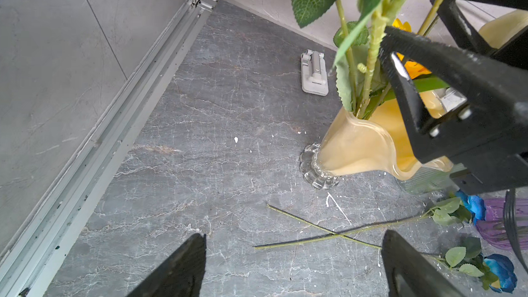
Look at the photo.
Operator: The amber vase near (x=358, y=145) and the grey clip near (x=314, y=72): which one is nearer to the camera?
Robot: The amber vase.
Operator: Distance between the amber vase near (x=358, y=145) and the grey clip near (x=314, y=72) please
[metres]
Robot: 0.290 metres.
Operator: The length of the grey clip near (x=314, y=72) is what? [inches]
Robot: 4.3 inches.
